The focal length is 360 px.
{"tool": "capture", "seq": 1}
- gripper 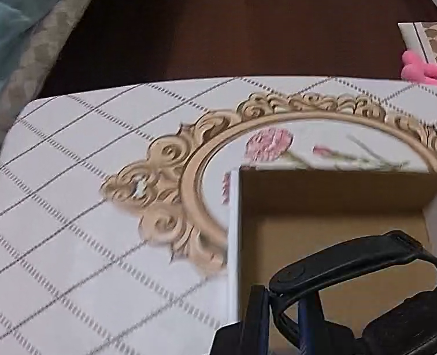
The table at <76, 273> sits 28.7 cm from the camera.
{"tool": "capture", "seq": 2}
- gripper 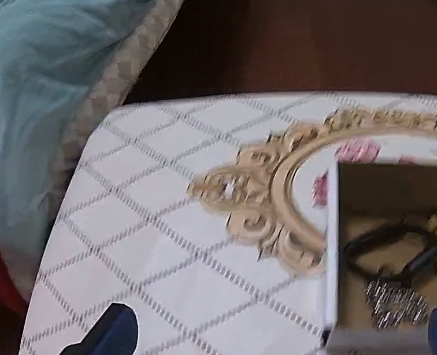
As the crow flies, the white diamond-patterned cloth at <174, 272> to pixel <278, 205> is 10.6 cm.
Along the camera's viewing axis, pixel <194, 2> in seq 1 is 122.1 cm out.
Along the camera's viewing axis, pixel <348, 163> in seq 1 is 32.1 cm out.
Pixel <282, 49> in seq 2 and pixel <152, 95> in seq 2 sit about 50.0 cm from each other.
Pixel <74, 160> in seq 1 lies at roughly 34.7 cm from the camera.
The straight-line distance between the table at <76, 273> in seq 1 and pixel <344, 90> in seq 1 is 33.0 cm.
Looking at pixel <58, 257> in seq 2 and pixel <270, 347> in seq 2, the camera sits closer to pixel <270, 347> in seq 2.
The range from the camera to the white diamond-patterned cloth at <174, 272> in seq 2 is 28.7 cm.
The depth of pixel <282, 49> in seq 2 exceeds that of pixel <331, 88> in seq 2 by 18.2 cm.
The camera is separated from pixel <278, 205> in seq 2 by 30.7 cm.
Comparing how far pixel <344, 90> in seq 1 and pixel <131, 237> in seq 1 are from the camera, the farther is pixel <344, 90> in seq 1.
